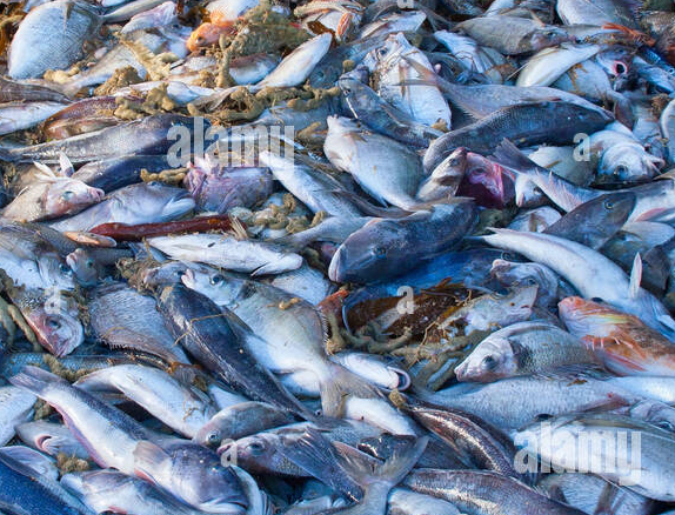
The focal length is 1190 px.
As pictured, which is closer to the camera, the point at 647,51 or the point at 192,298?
the point at 192,298

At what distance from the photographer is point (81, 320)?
2.69m

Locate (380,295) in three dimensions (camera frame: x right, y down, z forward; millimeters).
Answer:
(97, 87, 2779)

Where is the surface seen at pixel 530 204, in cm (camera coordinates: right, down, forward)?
(50, -14, 313)

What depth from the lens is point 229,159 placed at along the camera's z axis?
10.4 ft

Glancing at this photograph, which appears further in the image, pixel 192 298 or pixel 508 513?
pixel 192 298

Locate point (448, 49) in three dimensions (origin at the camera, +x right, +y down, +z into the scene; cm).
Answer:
(37, -69, 399)

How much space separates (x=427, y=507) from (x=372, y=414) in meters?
0.30

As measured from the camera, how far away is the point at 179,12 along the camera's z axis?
171 inches

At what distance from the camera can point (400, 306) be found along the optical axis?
9.00 ft

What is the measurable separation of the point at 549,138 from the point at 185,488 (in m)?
1.66

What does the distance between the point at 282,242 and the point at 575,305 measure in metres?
0.71

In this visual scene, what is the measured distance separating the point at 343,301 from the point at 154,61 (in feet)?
5.03

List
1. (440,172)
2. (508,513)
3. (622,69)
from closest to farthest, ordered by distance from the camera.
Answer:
(508,513)
(440,172)
(622,69)

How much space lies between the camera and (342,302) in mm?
2726

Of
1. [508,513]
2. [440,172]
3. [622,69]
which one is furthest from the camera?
[622,69]

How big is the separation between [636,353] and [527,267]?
13.8 inches

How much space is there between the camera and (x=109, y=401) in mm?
2524

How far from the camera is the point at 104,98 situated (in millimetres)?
3611

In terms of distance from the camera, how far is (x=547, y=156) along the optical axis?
10.9 ft

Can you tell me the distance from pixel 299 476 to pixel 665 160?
1.60 metres

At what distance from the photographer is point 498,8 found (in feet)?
14.7

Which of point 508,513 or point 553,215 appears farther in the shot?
point 553,215
